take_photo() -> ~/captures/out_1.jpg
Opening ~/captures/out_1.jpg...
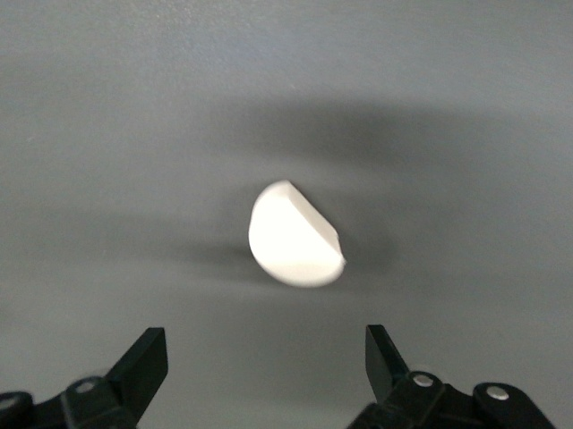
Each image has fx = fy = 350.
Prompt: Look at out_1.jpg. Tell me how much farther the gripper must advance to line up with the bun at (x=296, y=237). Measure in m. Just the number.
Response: 0.043

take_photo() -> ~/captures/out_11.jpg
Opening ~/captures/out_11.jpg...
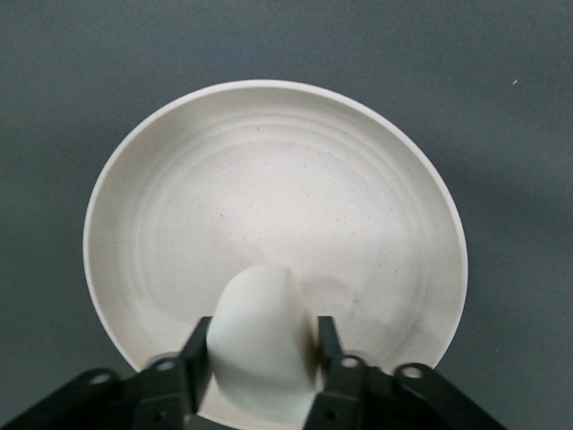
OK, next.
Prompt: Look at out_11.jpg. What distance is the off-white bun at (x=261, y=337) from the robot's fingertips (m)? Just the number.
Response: 0.030

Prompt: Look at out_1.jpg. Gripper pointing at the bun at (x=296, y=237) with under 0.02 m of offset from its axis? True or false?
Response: False.

